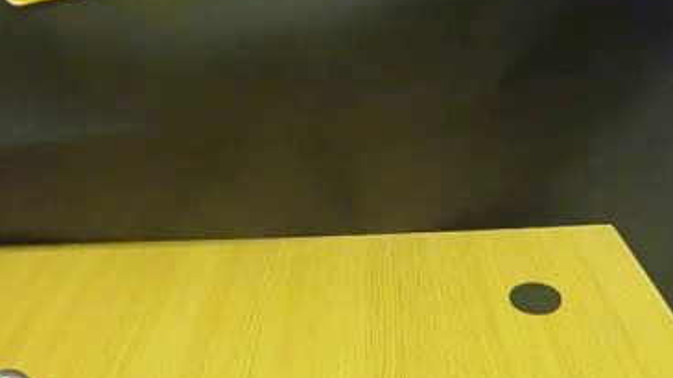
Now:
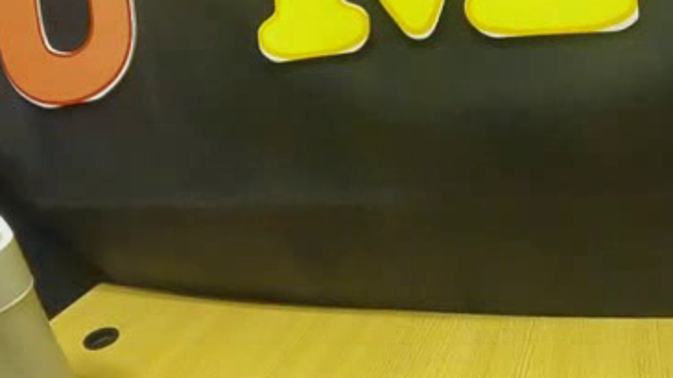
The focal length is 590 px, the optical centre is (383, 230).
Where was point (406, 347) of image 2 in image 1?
[148, 275]
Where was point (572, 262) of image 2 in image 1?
[295, 184]
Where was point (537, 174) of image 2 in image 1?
[253, 100]
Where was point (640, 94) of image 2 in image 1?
[348, 22]
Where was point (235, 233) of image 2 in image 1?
out of view
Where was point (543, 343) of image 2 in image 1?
[275, 263]
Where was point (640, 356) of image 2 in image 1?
[370, 269]
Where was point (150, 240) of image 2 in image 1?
out of view
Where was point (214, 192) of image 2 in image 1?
out of view
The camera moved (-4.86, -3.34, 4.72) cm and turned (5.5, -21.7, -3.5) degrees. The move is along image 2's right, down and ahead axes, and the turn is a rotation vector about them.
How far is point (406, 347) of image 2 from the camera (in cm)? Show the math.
Match in image 1: (148, 275)
Lens distortion: too large to triangulate
Depth by eye ≈ 66.7 cm
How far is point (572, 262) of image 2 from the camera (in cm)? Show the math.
Match in image 1: (295, 184)
Lens distortion: too large to triangulate
Depth by eye ≈ 61.8 cm
